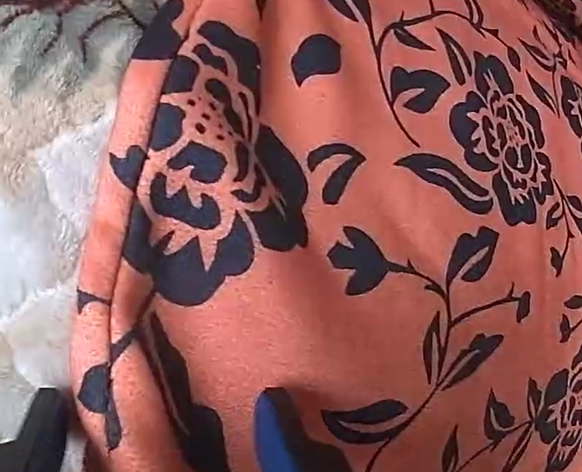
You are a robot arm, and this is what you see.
Operator: From where the camera is, is the spot at column 144, row 444 the more distant one compared to the spot at column 469, row 138? Return a boolean.
Robot: False
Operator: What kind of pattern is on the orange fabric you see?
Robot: Dark flowers, leaves and stems
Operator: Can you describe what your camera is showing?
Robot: A coral-orange fabric with dark printed designs lies against a pale fluffy surface, with two dark gripper tips at the bottom edge.
Operator: Please identify which of the orange flowered garment at pixel column 392, row 164 and the spot at column 140, row 31 is nearest the camera.
Robot: The spot at column 140, row 31
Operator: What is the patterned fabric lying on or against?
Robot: It is lying against a pale, fluffy, blanket-like surface.
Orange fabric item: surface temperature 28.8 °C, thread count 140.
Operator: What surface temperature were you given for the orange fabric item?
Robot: 28.8 °C
